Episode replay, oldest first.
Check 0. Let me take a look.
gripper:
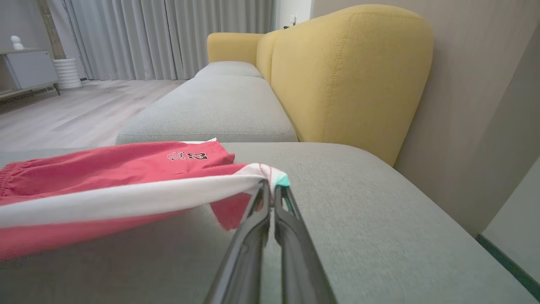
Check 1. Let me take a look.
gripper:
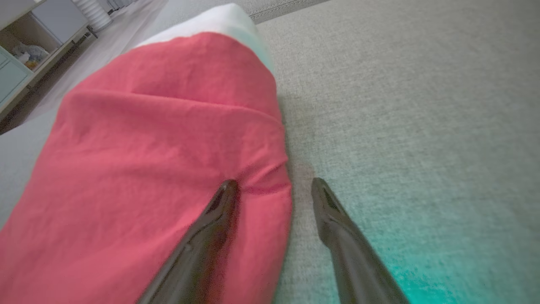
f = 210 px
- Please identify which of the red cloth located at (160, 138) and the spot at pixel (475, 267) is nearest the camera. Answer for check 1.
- The spot at pixel (475, 267), it seems.
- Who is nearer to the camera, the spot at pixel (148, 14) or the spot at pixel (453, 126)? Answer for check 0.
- That's the spot at pixel (453, 126).
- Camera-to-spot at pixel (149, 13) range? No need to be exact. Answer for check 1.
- The camera is 208 centimeters from the spot at pixel (149, 13).
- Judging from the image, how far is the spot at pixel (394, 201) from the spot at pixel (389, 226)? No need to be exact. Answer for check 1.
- Looks like 1 centimeter.
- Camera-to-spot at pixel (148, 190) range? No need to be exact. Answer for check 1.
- 11 centimeters or so.
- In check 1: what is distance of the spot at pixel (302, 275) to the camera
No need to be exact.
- 9 centimeters from the camera.
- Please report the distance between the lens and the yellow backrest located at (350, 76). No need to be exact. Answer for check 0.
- 54 centimeters, roughly.
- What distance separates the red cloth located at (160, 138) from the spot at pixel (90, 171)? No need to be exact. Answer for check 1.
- 4 centimeters or so.
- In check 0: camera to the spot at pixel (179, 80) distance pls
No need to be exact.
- That's 326 centimeters.
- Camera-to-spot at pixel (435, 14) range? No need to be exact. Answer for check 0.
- 56 centimeters or so.
